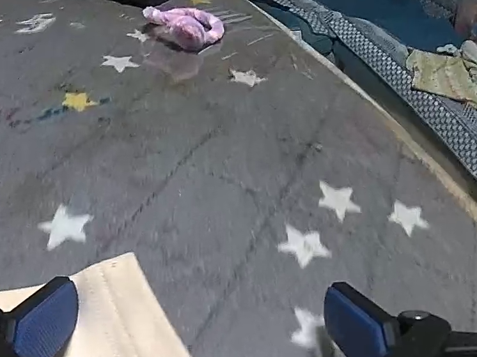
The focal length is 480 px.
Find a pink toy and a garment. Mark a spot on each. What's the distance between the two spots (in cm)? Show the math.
Pink toy: pixel (192, 30), depth ≈ 34.1 cm
Garment: pixel (444, 76), depth ≈ 116.8 cm
Gap in the image plane ≈ 69.7 cm
Depth gap = 116.8 − 34.1 = 82.7 cm
Distance = √(gap in the image plane² + depth gap²) = √(69.7² + 82.7²) = 108.2 cm
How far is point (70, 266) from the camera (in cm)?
17.7
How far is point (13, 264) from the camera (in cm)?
17.4
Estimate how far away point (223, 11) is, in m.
0.435
